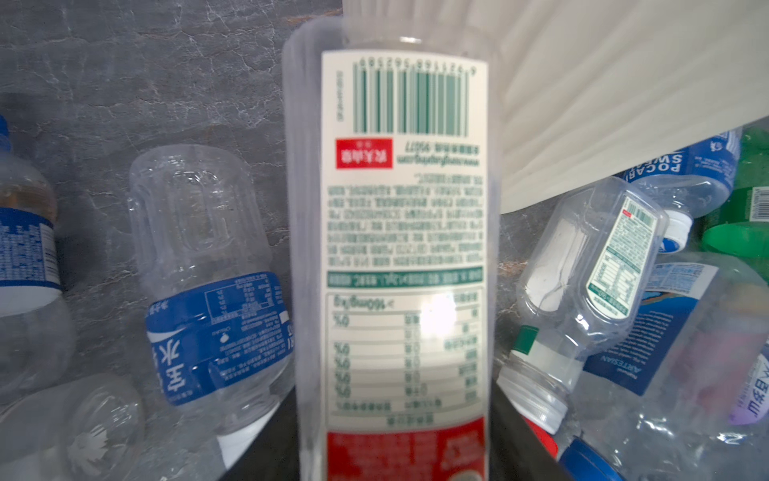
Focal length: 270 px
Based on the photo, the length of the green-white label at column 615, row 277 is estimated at 3.0 inches.
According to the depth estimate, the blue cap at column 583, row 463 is 6.6 inches from the camera.
